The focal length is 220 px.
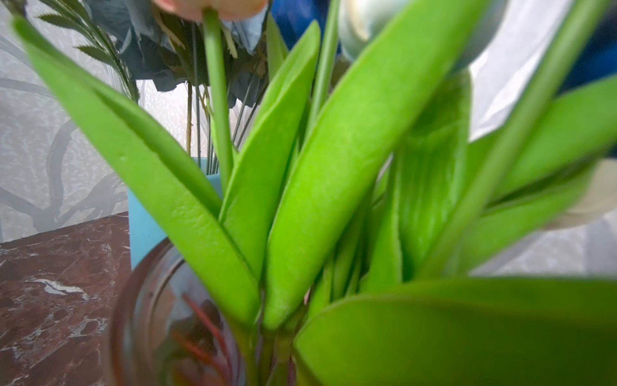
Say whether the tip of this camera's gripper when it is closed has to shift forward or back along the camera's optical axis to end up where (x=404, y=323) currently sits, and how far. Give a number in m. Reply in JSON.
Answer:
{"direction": "back", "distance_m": 0.047}

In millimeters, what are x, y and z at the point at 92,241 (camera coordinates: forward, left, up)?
(444, 426, -89)

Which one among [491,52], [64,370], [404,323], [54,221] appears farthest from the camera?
[54,221]

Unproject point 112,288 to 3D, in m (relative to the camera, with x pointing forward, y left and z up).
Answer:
(0.337, 0.292, -0.136)

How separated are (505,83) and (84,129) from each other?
25.3 cm

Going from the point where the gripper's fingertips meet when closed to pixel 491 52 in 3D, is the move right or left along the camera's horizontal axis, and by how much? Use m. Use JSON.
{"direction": "right", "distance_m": 0.151}

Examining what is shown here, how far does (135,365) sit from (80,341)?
0.31 metres

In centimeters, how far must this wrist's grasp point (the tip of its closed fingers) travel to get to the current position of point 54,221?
73.3

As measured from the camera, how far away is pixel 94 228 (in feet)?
1.60

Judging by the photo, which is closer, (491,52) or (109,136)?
(109,136)

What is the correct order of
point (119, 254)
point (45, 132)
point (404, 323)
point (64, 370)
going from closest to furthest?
point (404, 323), point (64, 370), point (119, 254), point (45, 132)

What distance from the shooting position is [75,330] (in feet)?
0.89

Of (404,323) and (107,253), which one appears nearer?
(404,323)

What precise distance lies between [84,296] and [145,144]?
1.332 feet

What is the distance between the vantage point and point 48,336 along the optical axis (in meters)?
0.26

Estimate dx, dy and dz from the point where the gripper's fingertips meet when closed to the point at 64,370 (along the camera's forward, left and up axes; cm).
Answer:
(13.7, 25.2, -12.6)

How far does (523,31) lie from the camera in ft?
0.52

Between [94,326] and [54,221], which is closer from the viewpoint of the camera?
[94,326]

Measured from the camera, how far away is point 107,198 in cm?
59.6

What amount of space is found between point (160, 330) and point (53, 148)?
27.10 inches

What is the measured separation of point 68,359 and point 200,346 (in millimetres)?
307

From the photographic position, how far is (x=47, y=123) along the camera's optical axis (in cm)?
48.2

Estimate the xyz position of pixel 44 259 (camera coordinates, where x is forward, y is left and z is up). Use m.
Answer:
(0.385, 0.455, -0.108)

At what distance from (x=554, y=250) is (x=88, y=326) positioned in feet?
1.64

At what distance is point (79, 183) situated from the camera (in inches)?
21.45

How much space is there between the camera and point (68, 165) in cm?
52.1

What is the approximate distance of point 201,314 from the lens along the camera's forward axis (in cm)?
7.6
